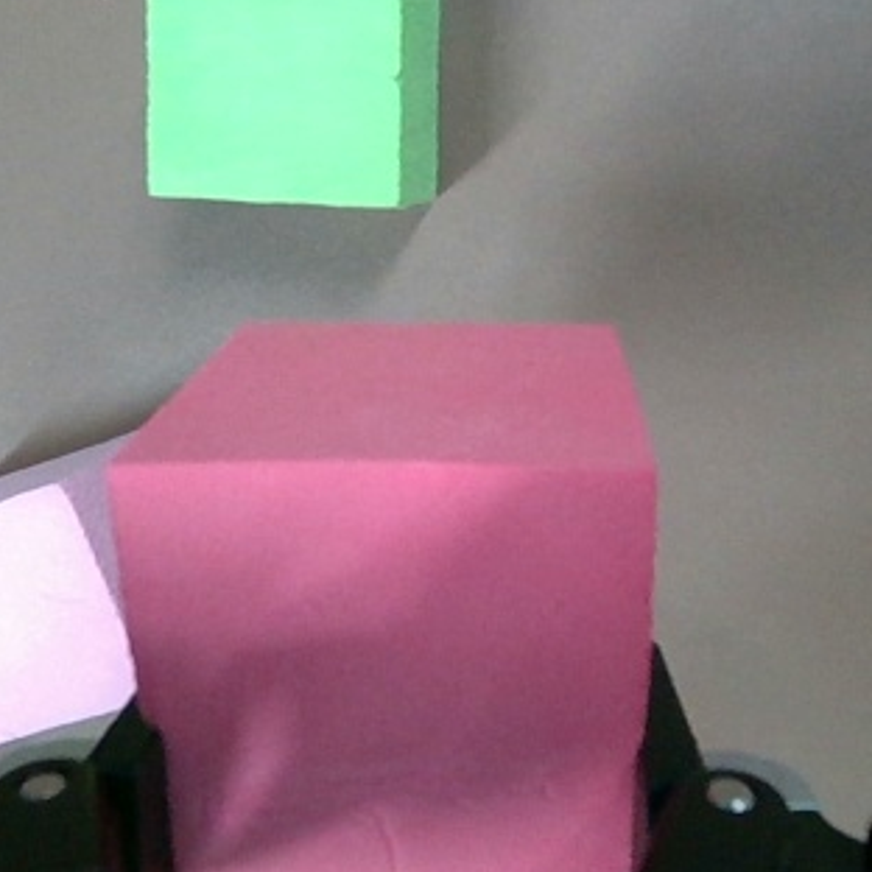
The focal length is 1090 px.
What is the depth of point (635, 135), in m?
0.298
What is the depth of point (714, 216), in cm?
29.9
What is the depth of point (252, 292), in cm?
31.5
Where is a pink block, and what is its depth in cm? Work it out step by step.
Position in the image: (384, 526)
Opposite edges: (129, 628), (649, 628)
Apparent size = 649 - 129 = 520 px
True size ≈ 5.8 cm
Depth = focal length * true size / apparent size = 1090 * 5.8 / 520 = 12.2 cm
